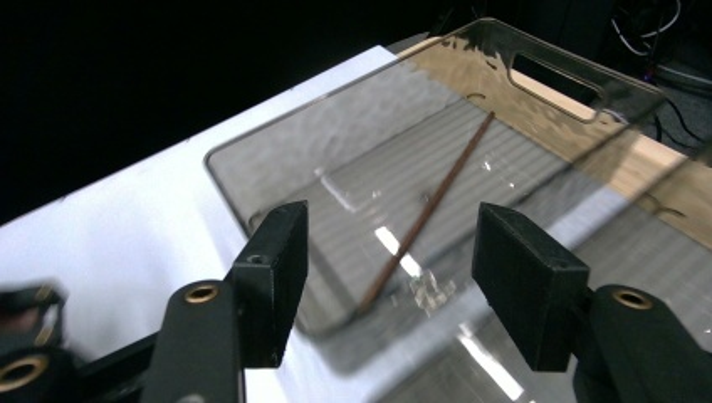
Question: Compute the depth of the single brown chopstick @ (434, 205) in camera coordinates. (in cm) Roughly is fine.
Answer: Approximately 29 centimeters.

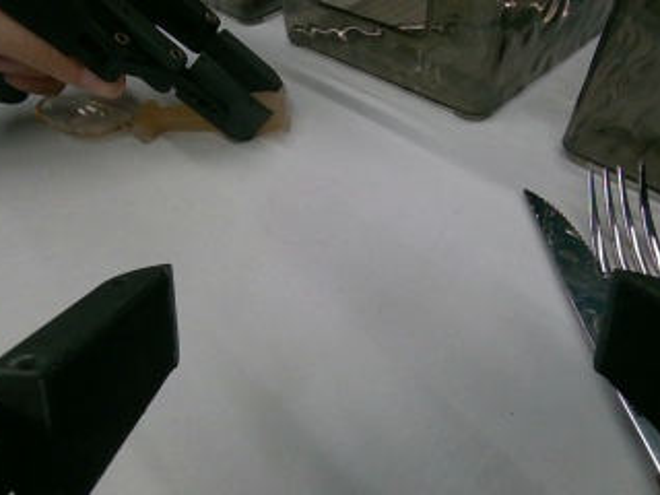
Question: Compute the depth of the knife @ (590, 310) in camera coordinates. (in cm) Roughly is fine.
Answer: Approximately 14 centimeters.

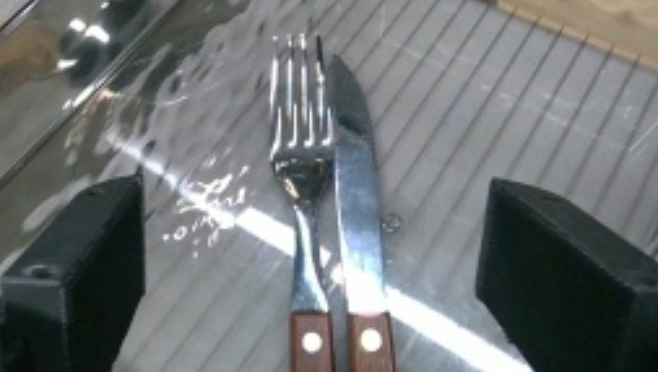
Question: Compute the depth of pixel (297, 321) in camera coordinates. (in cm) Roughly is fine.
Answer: Approximately 18 centimeters.

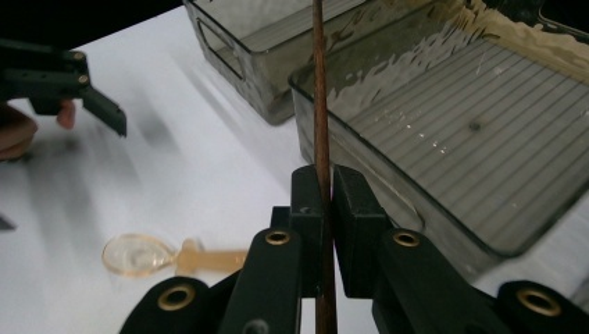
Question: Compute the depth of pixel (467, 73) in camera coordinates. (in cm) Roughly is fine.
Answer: Approximately 29 centimeters.

